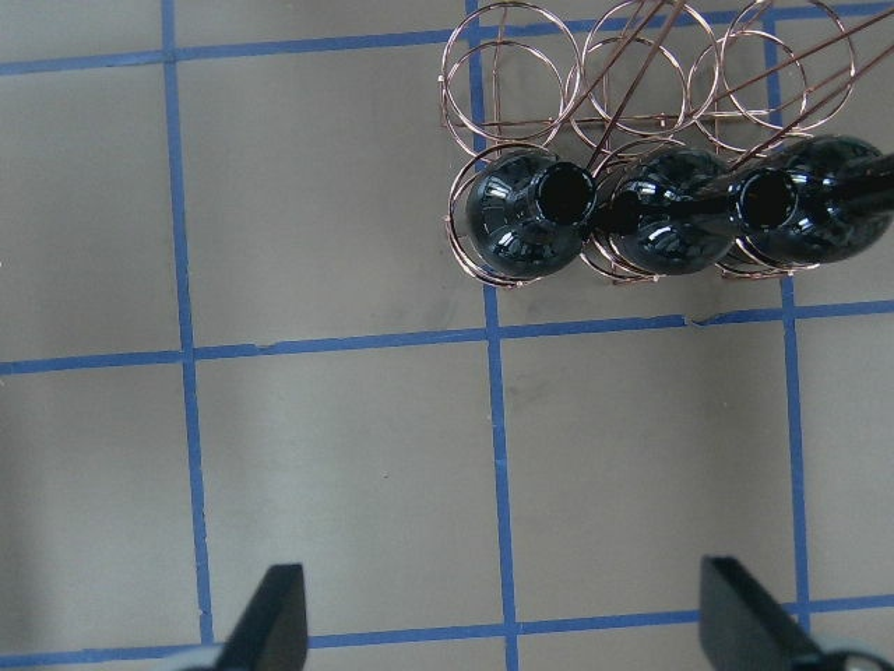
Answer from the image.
Q: Compute the left/right, up/down and forward/back components of the move to the bottle @ (532,201), in the hand frame. [centimeters]
A: right 2.2, up 10.4 and forward 11.7
